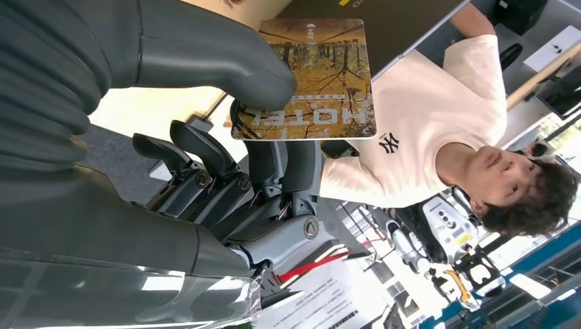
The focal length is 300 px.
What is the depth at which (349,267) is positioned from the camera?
244.24 inches

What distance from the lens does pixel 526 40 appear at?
249.5 centimetres

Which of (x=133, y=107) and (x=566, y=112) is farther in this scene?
(x=566, y=112)

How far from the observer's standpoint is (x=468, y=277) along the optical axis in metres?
1.94

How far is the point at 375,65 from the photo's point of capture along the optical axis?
327mm

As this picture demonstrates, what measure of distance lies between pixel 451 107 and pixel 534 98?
8.567 feet

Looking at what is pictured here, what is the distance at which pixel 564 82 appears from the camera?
2518mm

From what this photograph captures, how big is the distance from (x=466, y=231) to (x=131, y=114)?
2.04 metres

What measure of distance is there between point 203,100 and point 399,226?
1.82m

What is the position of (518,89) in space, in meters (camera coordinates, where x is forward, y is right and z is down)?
(2.426, 1.904, -0.655)

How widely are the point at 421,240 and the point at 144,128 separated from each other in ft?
6.40

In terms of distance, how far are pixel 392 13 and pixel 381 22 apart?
15mm

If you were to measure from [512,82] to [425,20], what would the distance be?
2.84 m

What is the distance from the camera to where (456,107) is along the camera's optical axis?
0.79m

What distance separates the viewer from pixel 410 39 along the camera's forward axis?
314 millimetres

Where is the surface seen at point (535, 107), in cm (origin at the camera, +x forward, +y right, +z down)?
(262.4, 221.4, -54.8)

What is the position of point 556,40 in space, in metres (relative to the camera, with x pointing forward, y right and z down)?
(2.284, 2.087, -1.001)

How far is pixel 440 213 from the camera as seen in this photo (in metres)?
1.92

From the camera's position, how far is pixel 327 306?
20.730ft
